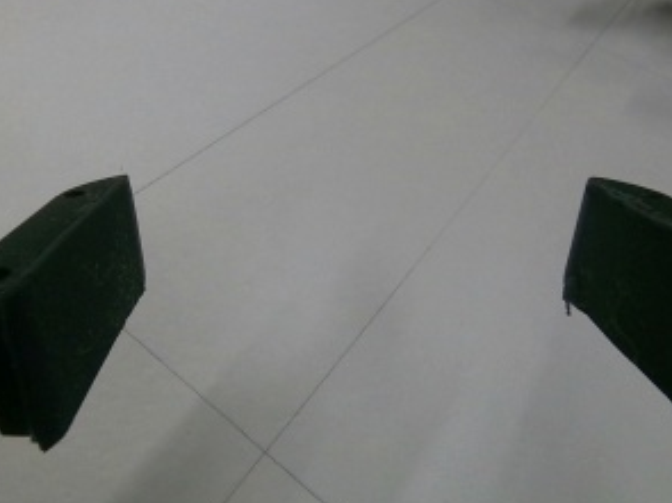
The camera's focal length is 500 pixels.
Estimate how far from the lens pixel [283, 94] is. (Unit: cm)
Looks like 22.2 cm.
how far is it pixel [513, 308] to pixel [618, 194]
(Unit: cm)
It comes to 9.1 cm.
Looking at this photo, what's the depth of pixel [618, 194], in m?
0.085 m, roughly.
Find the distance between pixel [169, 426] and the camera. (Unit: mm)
125 mm from the camera.
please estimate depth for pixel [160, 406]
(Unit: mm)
It's roughly 128 mm from the lens.
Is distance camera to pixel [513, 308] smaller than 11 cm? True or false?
False.
